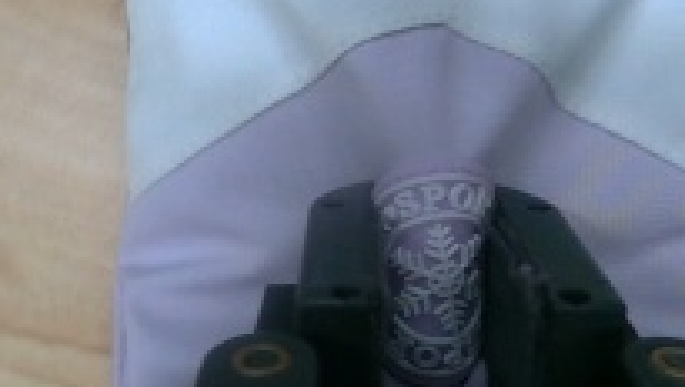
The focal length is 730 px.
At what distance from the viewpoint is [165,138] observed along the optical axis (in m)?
0.094

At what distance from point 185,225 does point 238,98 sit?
0.060 ft

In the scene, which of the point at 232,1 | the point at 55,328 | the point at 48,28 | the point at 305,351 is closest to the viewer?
the point at 305,351

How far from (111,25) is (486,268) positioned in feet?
0.326

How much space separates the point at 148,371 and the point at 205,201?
2.4cm

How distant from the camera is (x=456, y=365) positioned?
0.088 meters

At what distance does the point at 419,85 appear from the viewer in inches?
3.28

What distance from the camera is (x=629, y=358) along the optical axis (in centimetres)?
6.9

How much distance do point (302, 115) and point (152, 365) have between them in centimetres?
3.9

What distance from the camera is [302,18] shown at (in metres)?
0.086

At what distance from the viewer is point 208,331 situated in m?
0.095

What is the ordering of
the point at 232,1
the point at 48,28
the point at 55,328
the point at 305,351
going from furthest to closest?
the point at 48,28, the point at 55,328, the point at 232,1, the point at 305,351

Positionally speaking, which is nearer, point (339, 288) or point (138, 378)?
point (339, 288)

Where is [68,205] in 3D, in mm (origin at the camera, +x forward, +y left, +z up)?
(135, 50, -2)

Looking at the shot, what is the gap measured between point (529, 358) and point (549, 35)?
0.039m

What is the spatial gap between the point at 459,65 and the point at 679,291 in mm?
48

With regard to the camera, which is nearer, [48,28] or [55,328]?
[55,328]

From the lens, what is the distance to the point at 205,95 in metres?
0.091

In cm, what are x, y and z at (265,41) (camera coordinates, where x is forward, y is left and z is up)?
(8.7, 0.9, 1.8)

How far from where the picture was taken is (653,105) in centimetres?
9.2

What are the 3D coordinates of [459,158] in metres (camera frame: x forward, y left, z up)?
(0.086, -0.014, 0.004)

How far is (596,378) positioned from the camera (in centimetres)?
7.3

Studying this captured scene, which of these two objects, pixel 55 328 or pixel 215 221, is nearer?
pixel 215 221
